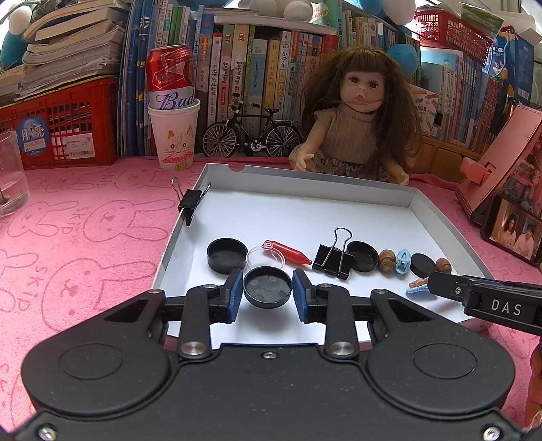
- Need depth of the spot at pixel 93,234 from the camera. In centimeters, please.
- 21.2 cm
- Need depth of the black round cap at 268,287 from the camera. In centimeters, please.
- 16.2 cm
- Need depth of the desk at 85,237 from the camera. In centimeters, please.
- 20.5 cm
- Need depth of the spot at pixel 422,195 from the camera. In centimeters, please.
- 31.0 cm
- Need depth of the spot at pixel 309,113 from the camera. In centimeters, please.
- 36.5 cm
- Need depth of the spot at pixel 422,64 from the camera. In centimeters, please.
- 41.4 cm
